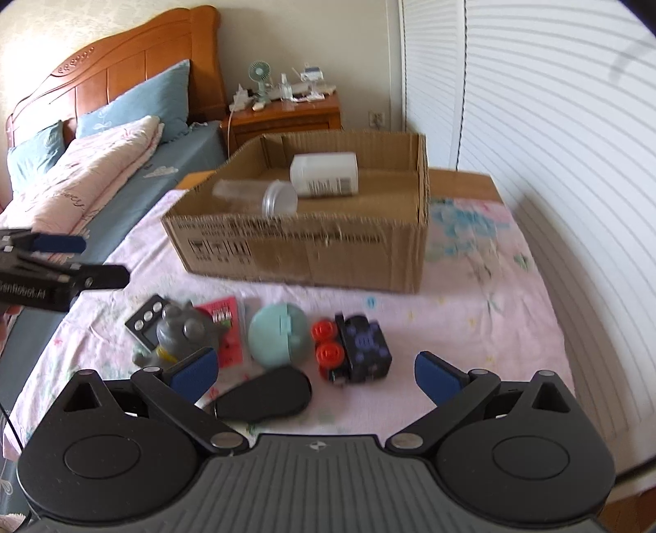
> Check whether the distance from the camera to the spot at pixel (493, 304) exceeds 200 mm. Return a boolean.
True
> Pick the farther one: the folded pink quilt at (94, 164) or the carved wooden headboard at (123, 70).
carved wooden headboard
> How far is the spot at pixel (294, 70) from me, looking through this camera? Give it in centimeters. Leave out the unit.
121.7
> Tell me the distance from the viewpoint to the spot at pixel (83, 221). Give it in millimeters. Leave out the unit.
663
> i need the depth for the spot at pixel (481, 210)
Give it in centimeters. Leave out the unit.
34.8
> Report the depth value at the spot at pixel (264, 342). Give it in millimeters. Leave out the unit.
231
